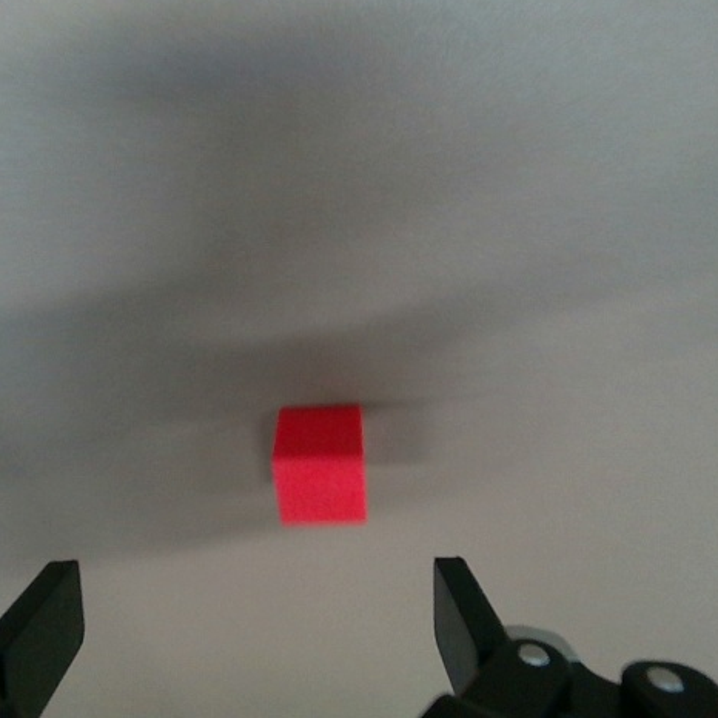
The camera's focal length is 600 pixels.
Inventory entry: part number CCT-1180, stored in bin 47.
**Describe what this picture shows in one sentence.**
A small red cube sits on a plain pale grey surface with soft shadows, and the two black jaws of a gripper show at the bottom corners.

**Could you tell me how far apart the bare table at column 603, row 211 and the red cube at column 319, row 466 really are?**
Around 14.1 centimetres.

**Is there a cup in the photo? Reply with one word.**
No

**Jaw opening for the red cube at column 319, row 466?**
Just about 3.6 centimetres.

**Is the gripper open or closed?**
The gripper is open, with its two jaws spread apart.

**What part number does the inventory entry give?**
The part number is CCT-1180.

